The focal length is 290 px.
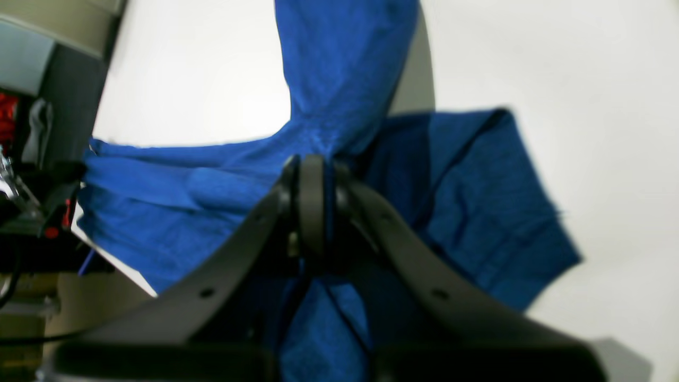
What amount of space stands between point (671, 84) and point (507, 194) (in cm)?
9.3

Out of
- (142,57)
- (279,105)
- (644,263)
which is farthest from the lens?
(142,57)

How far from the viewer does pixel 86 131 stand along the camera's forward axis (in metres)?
0.625

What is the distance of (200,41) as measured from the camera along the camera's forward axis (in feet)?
1.336

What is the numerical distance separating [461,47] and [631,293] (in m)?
0.171

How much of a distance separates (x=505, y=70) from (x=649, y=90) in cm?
6.9

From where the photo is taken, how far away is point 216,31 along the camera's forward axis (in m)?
0.386

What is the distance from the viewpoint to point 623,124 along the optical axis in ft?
0.482

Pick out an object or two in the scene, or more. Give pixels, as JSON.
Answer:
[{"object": "cloth", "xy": [340, 106]}]

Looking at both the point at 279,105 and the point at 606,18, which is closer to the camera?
the point at 606,18

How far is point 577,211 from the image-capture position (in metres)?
0.151

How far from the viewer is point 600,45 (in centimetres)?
15.8

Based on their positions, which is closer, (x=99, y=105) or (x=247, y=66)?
(x=247, y=66)

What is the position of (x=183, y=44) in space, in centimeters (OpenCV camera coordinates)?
(-23.3, -22.1, 43.5)

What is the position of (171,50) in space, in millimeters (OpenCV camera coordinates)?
(-263, -222, 455)

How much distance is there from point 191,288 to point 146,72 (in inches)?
22.44

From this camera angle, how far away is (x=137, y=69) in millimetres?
520

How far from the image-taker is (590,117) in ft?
0.509
